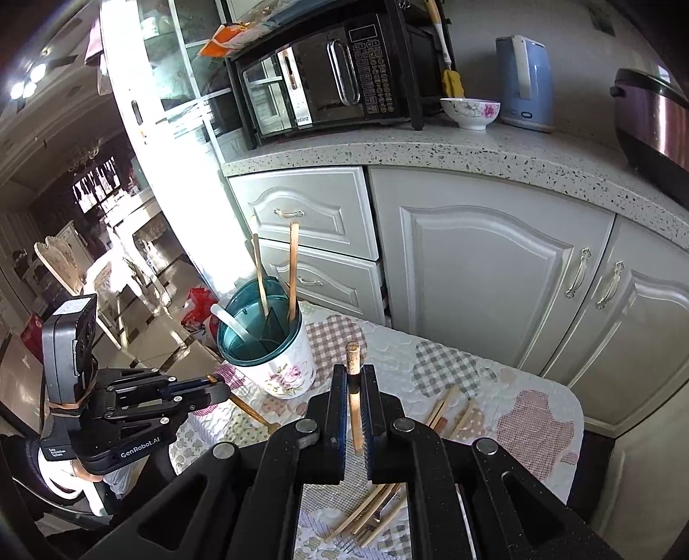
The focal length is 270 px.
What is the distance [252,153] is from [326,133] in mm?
228

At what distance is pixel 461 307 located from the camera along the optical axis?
1.811 ft

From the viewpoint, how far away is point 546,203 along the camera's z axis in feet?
0.951

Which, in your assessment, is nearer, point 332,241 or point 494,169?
point 494,169

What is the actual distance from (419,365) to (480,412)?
0.380 feet

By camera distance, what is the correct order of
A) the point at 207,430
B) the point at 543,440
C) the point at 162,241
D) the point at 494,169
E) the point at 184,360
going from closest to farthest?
the point at 543,440 → the point at 494,169 → the point at 207,430 → the point at 184,360 → the point at 162,241

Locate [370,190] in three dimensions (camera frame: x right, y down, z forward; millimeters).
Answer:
(45, -221, 476)

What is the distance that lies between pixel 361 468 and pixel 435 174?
1.437 feet

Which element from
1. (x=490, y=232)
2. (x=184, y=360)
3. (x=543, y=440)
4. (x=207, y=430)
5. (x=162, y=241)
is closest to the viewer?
(x=543, y=440)

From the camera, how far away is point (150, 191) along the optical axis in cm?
118.5

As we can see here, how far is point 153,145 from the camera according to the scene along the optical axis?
1.528 ft

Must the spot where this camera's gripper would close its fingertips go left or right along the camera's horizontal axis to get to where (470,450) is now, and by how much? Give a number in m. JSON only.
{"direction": "right", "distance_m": 0.036}

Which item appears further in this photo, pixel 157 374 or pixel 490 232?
pixel 490 232

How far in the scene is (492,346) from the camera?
571 mm

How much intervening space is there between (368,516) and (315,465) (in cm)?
26.1

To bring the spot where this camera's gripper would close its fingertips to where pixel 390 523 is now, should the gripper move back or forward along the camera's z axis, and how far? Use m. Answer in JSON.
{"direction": "forward", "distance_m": 0.099}

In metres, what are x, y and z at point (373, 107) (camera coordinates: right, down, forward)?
(0.052, -0.392, 0.417)

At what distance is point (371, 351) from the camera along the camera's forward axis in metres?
0.408

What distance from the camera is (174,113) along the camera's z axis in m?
0.477

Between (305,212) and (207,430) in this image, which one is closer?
(207,430)

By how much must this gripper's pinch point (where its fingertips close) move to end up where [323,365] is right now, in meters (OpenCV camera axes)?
(-0.038, 0.057, 0.278)

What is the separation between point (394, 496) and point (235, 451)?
0.276m

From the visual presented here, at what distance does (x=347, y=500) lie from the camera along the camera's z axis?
258 mm

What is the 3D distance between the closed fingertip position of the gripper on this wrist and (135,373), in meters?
0.210

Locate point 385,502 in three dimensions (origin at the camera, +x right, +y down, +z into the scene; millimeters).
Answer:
(44, 232, 248)

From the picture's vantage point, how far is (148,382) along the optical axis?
0.178 m

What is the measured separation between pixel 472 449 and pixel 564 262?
1.432 ft
